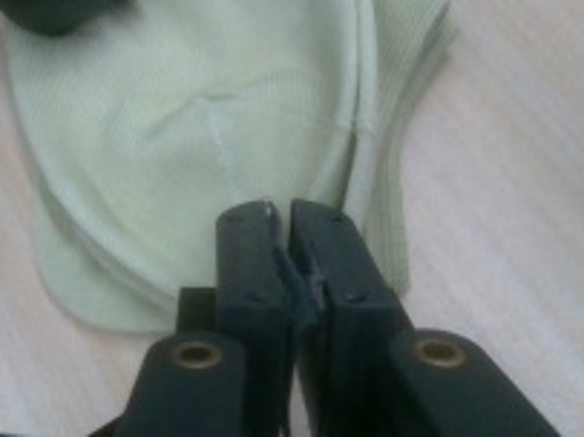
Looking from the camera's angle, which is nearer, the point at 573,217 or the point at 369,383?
the point at 369,383

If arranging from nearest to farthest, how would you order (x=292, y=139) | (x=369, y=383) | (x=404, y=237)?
(x=369, y=383) < (x=292, y=139) < (x=404, y=237)

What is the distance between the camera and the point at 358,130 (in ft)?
0.35

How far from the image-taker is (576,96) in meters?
0.14

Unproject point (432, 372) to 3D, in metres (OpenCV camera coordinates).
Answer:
(0.014, 0.016, 0.067)

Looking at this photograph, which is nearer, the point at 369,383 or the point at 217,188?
the point at 369,383

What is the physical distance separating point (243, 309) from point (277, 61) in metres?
0.06

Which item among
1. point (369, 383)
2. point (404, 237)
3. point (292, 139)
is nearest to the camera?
point (369, 383)

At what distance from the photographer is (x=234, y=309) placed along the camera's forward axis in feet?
0.24

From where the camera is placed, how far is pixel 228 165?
0.367ft

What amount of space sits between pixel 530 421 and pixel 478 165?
85mm

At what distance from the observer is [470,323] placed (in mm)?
126

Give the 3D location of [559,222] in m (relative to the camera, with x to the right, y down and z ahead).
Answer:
(0.054, 0.001, 0.134)

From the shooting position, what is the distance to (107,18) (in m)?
0.14

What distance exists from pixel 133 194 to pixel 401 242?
0.06 m

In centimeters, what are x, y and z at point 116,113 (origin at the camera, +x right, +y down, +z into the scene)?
(-3.7, -2.2, 12.6)

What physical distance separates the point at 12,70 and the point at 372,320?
0.11m

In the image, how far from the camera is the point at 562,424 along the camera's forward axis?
4.72 inches

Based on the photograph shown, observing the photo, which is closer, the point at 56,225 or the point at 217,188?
the point at 217,188

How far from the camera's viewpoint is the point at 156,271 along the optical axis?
0.353 ft

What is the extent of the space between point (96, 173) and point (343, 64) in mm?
53

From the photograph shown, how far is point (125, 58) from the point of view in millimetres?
132

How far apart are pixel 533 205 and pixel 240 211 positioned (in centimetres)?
7.0
